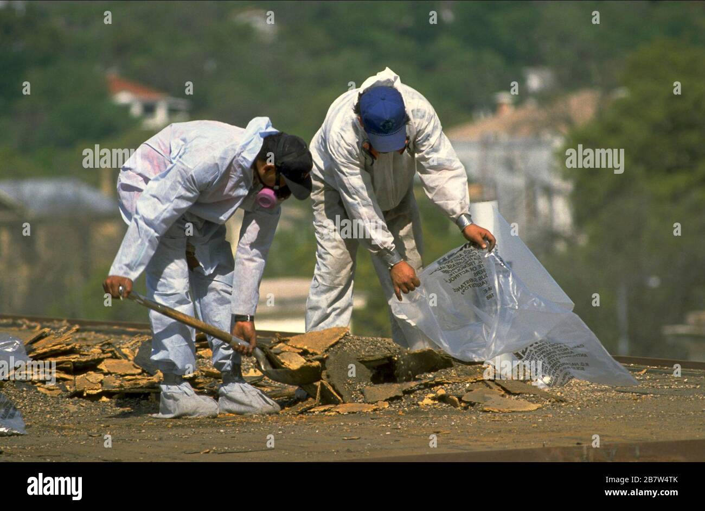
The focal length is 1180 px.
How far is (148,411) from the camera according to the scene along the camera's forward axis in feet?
18.5

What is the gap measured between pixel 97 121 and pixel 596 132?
138ft

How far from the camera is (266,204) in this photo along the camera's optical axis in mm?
5008

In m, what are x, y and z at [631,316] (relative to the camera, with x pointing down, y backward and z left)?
(1.82, -34.97, -8.30)

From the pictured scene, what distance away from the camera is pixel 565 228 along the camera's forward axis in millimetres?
43938

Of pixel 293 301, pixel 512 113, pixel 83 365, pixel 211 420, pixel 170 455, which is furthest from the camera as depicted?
pixel 512 113

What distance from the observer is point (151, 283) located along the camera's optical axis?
5.15 metres

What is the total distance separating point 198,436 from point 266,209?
3.34 feet

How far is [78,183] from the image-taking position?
171 ft

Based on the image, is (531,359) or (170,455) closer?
(170,455)

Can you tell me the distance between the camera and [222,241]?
17.8 feet

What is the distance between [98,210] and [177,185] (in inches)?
1677

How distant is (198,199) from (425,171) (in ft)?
3.89

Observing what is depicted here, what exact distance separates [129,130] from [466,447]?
73.9 m

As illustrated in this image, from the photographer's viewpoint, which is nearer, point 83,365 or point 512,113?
point 83,365

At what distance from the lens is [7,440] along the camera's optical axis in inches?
190

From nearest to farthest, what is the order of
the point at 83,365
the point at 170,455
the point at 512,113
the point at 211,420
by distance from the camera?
the point at 170,455 → the point at 211,420 → the point at 83,365 → the point at 512,113

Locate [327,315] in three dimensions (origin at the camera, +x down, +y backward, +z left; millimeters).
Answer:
(298, -5871, 123)

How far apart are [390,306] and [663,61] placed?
42863 mm

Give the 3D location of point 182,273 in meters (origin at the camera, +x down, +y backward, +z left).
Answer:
(0.08, -5.14, 0.74)

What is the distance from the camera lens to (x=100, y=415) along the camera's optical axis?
18.3 feet

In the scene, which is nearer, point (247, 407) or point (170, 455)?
point (170, 455)

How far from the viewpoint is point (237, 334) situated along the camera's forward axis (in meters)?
5.22
